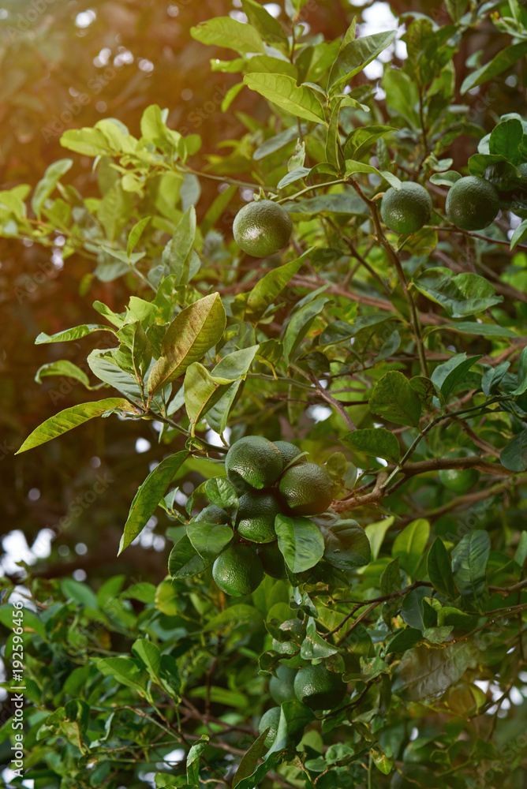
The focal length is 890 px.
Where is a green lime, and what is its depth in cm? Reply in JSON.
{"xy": [262, 228], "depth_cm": 73.6}
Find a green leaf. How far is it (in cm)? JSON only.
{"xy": [72, 420], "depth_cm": 68.6}
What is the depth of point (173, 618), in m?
1.080
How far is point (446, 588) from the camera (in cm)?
79.6
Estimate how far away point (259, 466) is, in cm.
66.2
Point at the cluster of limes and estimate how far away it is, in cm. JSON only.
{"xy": [261, 506], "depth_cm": 67.1}
